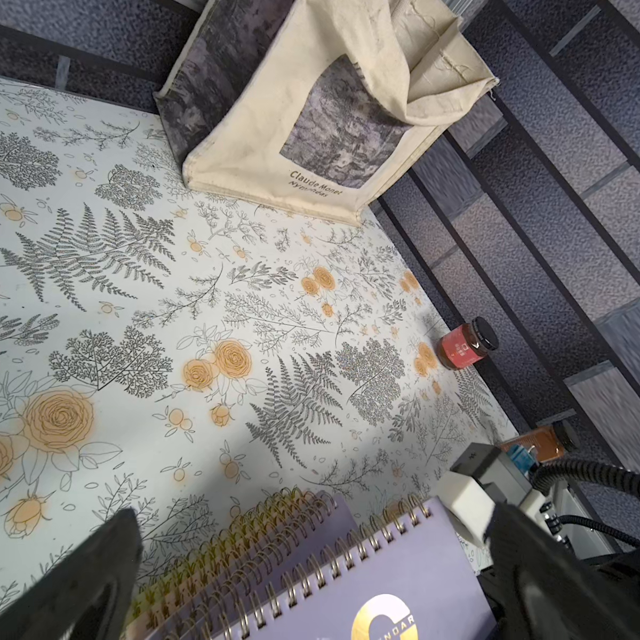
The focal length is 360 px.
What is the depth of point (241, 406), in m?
0.335
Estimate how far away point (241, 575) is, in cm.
21.7
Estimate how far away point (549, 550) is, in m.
0.073
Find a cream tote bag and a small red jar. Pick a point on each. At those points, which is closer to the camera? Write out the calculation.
Cream tote bag: at (309, 94), depth ≈ 43.3 cm
Small red jar: at (465, 345), depth ≈ 58.4 cm
Compare the depths: 43.3 < 58.4
Answer: cream tote bag
